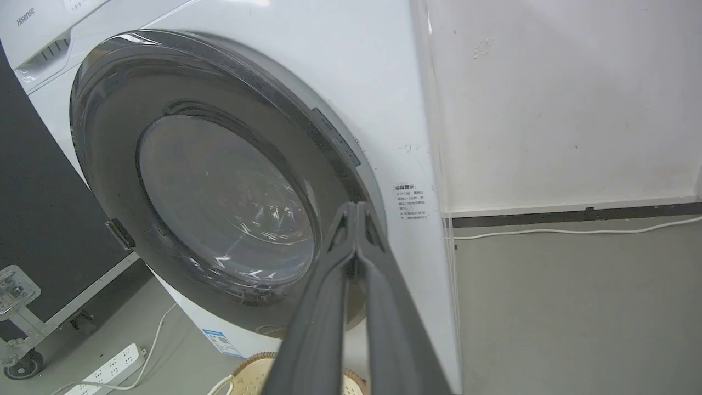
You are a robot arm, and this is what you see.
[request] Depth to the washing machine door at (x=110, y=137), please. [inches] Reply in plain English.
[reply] The distance between the lens and the washing machine door at (x=110, y=137) is 14.0 inches.
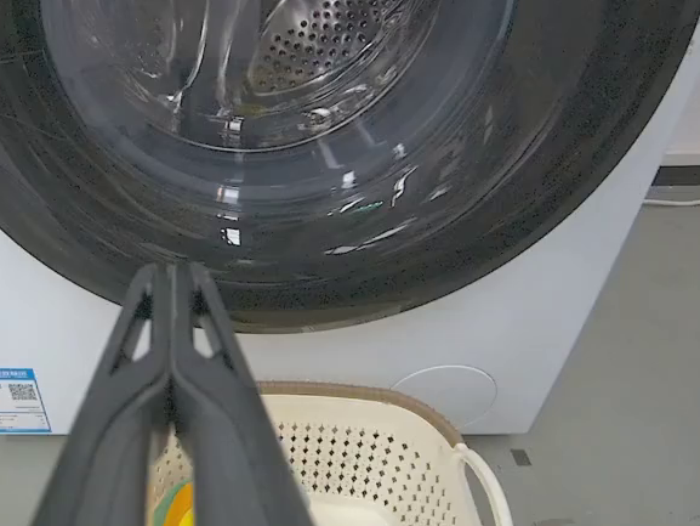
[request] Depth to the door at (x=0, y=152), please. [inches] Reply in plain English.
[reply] The distance between the lens and the door at (x=0, y=152) is 14.5 inches.
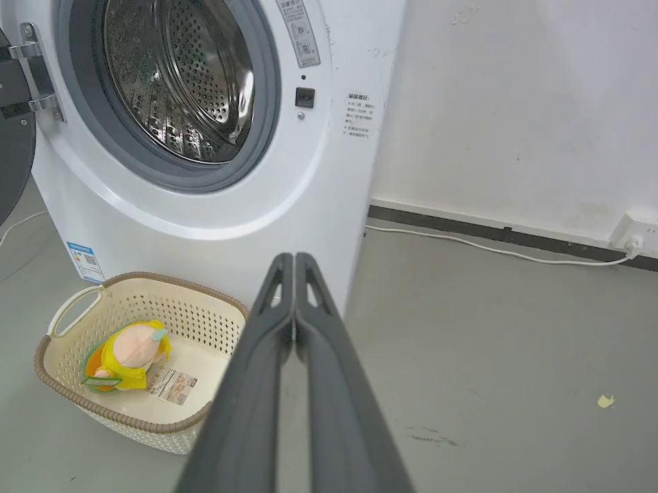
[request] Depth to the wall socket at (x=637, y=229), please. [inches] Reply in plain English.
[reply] The distance between the lens and the wall socket at (x=637, y=229) is 35.6 inches.
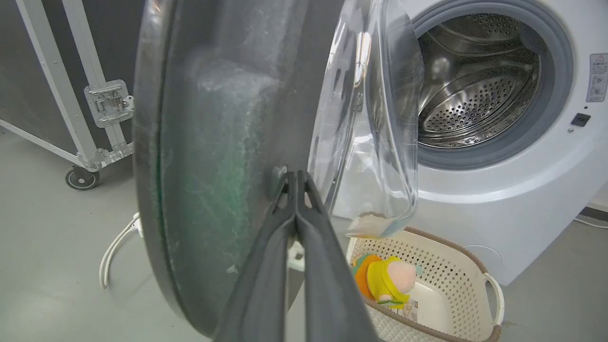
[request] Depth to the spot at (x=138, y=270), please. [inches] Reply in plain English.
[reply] The distance between the lens and the spot at (x=138, y=270) is 24.3 inches.
